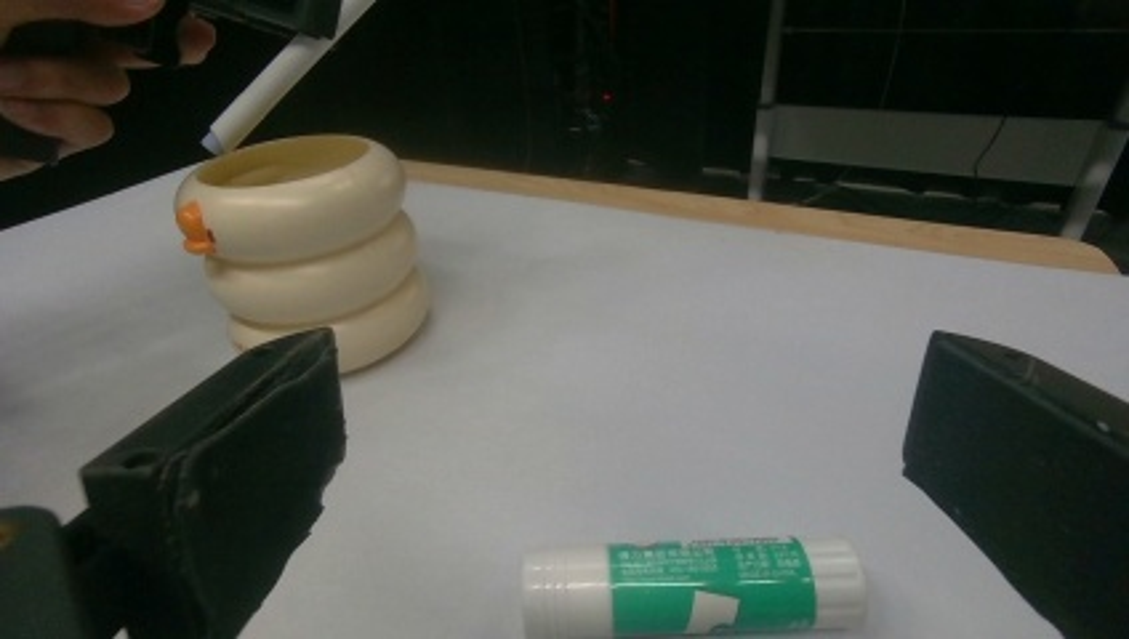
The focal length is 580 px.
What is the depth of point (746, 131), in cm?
172.6
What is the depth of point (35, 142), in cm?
24.7
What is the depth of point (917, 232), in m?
0.426
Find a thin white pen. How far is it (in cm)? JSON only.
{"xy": [304, 51], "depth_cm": 25.6}
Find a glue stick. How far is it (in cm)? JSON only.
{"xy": [762, 584], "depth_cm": 16.2}
